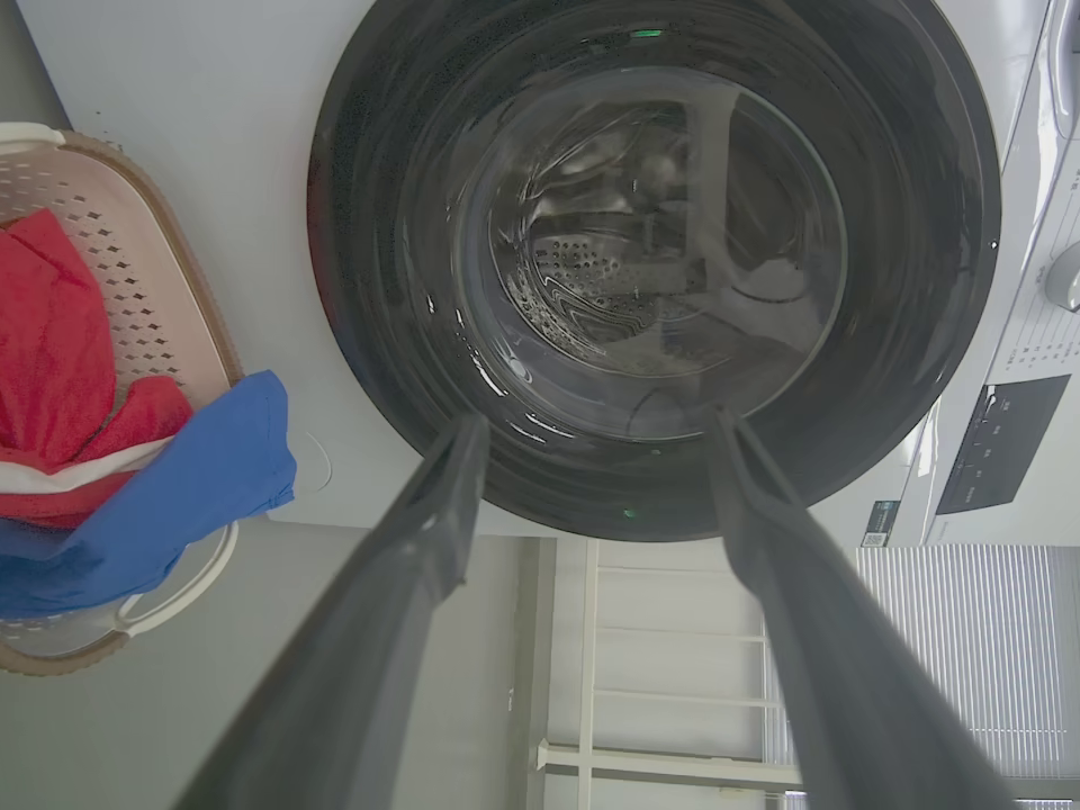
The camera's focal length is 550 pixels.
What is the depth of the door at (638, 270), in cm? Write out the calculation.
True size ≈ 48.8 cm
Edges: (315, 270), (990, 270)
Size in pixels = 990 - 315 = 675 px
Depth = focal length · true size / size in pixels = 550 · 48.8 / 675 = 39.8 cm
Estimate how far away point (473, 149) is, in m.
0.398
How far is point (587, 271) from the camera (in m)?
0.484
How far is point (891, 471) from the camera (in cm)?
51.9
